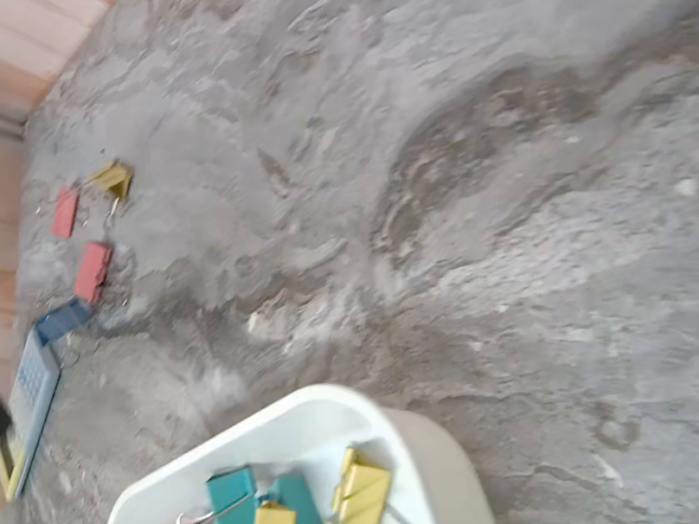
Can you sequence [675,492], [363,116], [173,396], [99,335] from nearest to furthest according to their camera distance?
1. [675,492]
2. [363,116]
3. [173,396]
4. [99,335]

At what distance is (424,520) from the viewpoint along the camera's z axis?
0.651 ft

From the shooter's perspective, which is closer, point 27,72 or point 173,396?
point 173,396

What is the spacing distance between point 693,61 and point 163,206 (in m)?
0.380

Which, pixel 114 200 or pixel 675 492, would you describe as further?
pixel 114 200

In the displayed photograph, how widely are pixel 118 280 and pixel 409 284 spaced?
1.085 feet

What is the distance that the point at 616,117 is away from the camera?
252 mm

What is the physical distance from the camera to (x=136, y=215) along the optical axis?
51.8 centimetres

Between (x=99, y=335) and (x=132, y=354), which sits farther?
(x=99, y=335)

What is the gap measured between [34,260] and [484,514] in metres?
0.646

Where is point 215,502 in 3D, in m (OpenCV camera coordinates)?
(-0.075, 0.124, 0.304)

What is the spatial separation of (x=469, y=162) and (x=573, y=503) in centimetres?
14.8

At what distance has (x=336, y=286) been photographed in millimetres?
336

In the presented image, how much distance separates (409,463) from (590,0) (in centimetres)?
19.5

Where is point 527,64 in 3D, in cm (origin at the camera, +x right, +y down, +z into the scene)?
(7.7, -8.2, 28.2)

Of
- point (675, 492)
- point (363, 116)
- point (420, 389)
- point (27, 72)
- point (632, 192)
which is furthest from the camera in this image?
point (27, 72)

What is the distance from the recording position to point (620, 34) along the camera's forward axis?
257 mm

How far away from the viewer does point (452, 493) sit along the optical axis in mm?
223

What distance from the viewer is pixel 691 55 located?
0.782 feet

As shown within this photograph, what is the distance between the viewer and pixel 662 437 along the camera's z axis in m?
0.220

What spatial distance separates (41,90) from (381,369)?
75.7 cm

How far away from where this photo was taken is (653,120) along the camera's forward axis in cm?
24.3

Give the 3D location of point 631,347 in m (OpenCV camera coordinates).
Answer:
(0.103, 0.031, 0.232)
